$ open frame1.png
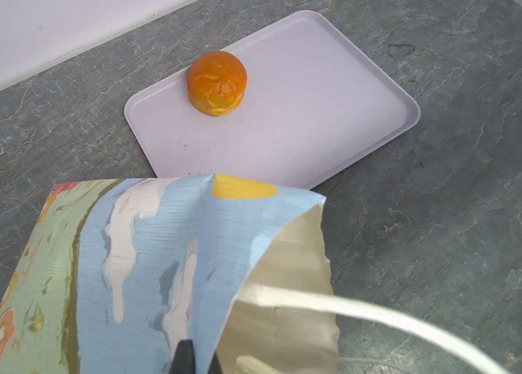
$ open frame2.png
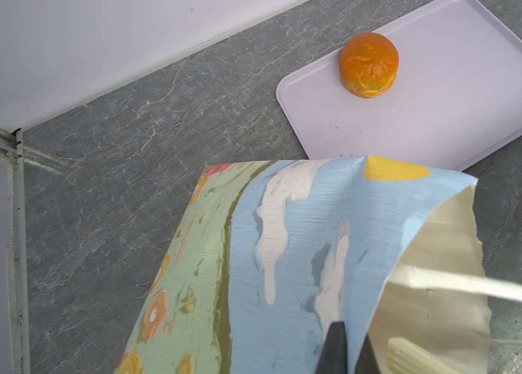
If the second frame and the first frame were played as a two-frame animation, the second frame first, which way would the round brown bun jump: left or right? left
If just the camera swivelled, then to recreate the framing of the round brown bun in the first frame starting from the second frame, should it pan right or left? right
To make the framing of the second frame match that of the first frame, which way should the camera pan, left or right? right
